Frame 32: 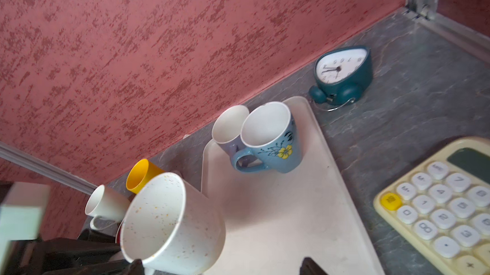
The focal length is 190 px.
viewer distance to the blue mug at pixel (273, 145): 26.9 cm
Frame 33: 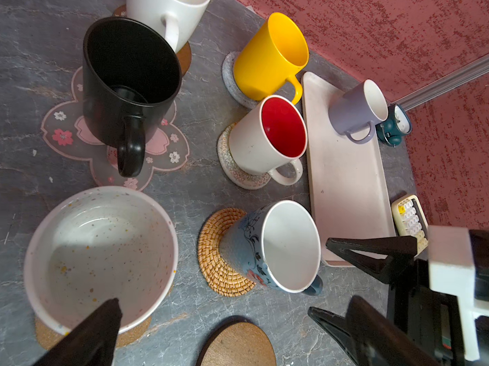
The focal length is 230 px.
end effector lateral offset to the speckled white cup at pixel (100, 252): 12.8 cm left
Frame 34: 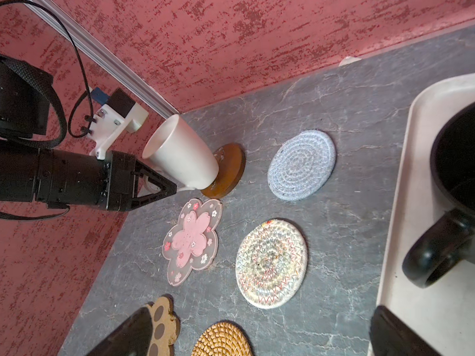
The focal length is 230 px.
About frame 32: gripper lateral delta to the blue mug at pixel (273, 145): 8.0 cm right
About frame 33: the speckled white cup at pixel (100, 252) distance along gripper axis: 11.1 cm
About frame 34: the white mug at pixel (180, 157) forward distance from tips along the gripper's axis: 25.7 cm
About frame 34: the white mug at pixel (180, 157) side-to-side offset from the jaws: 10.9 cm left
